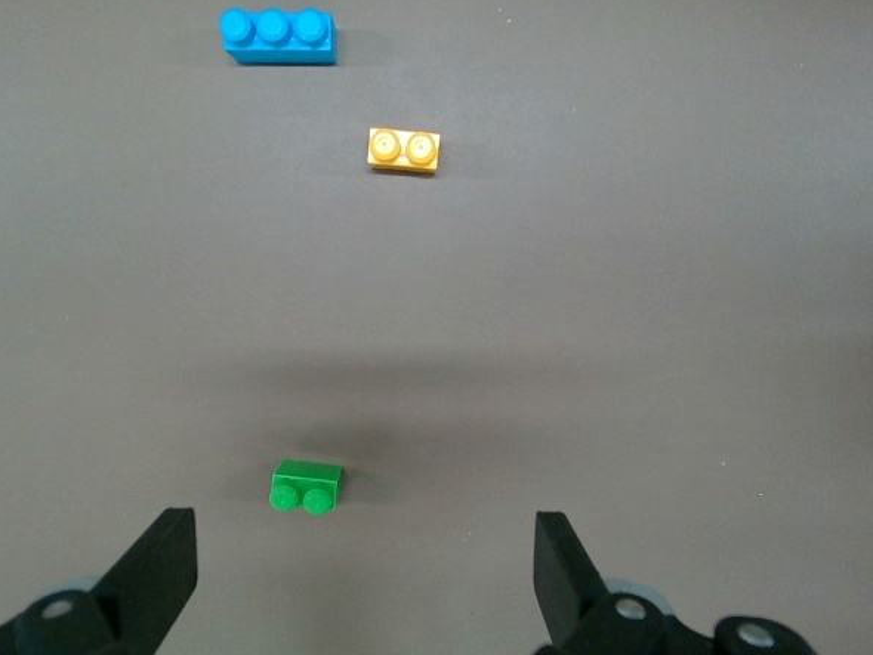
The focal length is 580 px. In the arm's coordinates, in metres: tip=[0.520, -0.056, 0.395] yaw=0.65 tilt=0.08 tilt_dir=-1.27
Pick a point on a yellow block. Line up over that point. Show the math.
Yellow block: pixel (404, 151)
Where the gripper would land: (404, 304)
Gap right in the picture ≈ 0.004 m
Gap up in the picture ≈ 0.141 m
Picture right, in the arm's axes = (cos(yaw), sin(yaw)) = (cos(0.65), sin(0.65)) = (0.796, 0.605)
Picture up, in the arm's axes = (-sin(yaw), cos(yaw)) = (-0.605, 0.796)
Move = gap right × picture right + gap up × picture up = 0.004 × (0.796, 0.605) + 0.141 × (-0.605, 0.796) = (-0.082, 0.115) m
Target = tip + move = (0.520, -0.056) + (-0.082, 0.115) = (0.438, 0.059) m
Length of the move = √((-0.082)² + 0.115²) = 0.141 m
Lined up before moving (within 0.02 m)? 0.141 ≥ 0.02, so no
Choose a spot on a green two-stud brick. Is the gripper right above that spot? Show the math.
Green two-stud brick: pixel (305, 484)
Where the gripper would land: (404, 304)
Gap right in the picture ≈ -0.097 m
Gap up in the picture ≈ -0.165 m
Picture right, in the arm's axes = (cos(yaw), sin(yaw)) = (cos(0.65), sin(0.65)) = (0.796, 0.605)
Picture up, in the arm's axes = (-sin(yaw), cos(yaw)) = (-0.605, 0.796)
Move = gap right × picture right + gap up × picture up = -0.097 × (0.796, 0.605) + (-0.165) × (-0.605, 0.796) = (0.023, -0.190) m
Target = tip + move = (0.520, -0.056) + (0.023, -0.190) = (0.543, -0.246) m
Length of the move = √(0.023² + (-0.190)²) = 0.191 m
Lined up (within 0.02 m)? 0.191 ≥ 0.02, so no
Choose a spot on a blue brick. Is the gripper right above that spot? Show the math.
Blue brick: pixel (272, 34)
Where the gripper would land: (404, 304)
Gap right in the picture ≈ -0.104 m
Gap up in the picture ≈ 0.238 m
Picture right, in the arm's axes = (cos(yaw), sin(yaw)) = (cos(0.65), sin(0.65)) = (0.796, 0.605)
Picture up, in the arm's axes = (-sin(yaw), cos(yaw)) = (-0.605, 0.796)
Move = gap right × picture right + gap up × picture up = -0.104 × (0.796, 0.605) + 0.238 × (-0.605, 0.796) = (-0.227, 0.127) m
Target = tip + move = (0.520, -0.056) + (-0.227, 0.127) = (0.293, 0.071) m
Length of the move = √((-0.227)² + 0.127²) = 0.260 m
Lined up (within 0.02 m)? 0.260 ≥ 0.02, so no
